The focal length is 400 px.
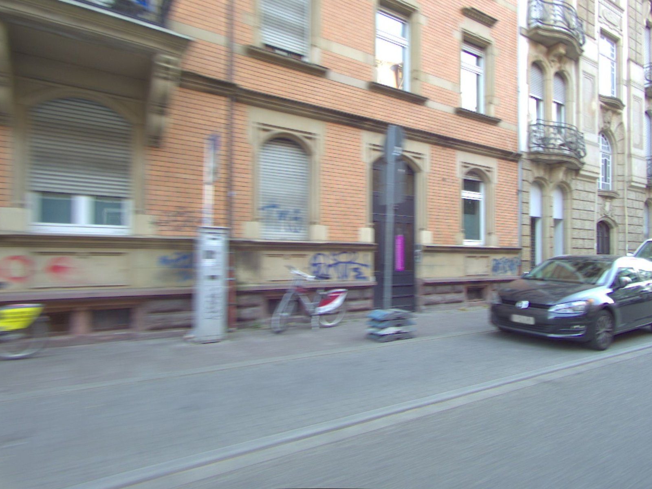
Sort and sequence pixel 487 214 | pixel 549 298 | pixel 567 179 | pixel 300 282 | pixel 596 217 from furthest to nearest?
pixel 596 217
pixel 567 179
pixel 487 214
pixel 300 282
pixel 549 298

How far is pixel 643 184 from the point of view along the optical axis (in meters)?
16.4

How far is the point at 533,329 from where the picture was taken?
6.39 m

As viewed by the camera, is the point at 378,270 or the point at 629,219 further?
the point at 629,219

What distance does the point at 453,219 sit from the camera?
10306 mm

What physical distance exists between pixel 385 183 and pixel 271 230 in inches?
94.6

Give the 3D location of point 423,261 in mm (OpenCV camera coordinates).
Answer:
(2359, 391, 9746)

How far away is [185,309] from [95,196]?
225cm

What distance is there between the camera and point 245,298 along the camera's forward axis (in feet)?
23.8

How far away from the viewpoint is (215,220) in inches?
272

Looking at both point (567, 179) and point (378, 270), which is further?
point (567, 179)

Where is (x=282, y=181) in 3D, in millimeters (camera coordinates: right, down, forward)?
(-862, -1194, 7962)

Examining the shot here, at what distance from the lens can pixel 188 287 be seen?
6.50 m

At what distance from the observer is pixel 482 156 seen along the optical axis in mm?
10966

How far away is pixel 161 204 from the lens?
645 centimetres

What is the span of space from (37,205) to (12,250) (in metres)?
0.73

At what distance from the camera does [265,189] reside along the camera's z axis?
25.4ft

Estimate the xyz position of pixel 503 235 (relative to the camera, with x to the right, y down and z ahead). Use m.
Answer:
(5.06, -0.24, 11.44)

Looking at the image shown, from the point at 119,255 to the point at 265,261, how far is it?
2466mm

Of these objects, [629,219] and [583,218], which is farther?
[629,219]

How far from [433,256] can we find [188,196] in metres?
6.04

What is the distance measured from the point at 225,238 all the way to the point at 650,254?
11542mm

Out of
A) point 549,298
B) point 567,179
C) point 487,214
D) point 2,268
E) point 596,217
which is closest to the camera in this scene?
point 2,268
